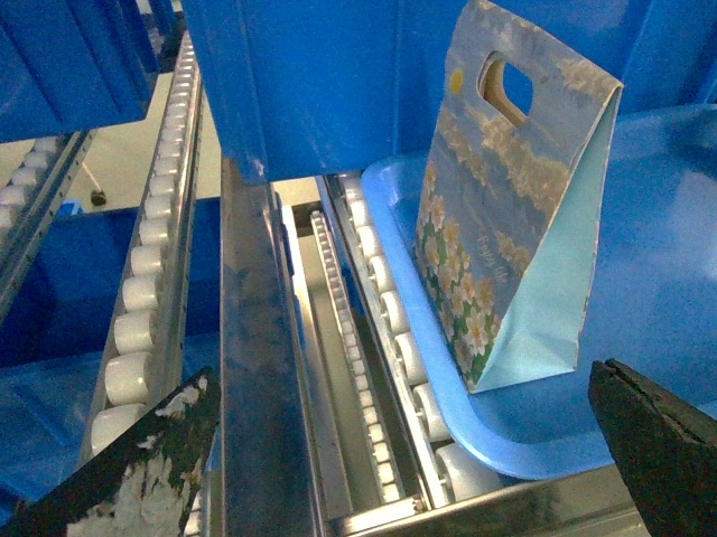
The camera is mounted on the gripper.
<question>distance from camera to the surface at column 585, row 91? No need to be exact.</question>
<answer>Approximately 6 inches.</answer>
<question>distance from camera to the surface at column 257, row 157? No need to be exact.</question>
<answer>Approximately 13 inches.</answer>
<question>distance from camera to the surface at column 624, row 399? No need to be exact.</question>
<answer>Approximately 4 inches.</answer>
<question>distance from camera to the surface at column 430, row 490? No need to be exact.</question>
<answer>Approximately 8 inches.</answer>
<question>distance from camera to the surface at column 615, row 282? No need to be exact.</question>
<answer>Approximately 11 inches.</answer>
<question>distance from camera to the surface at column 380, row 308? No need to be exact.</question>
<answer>Approximately 11 inches.</answer>
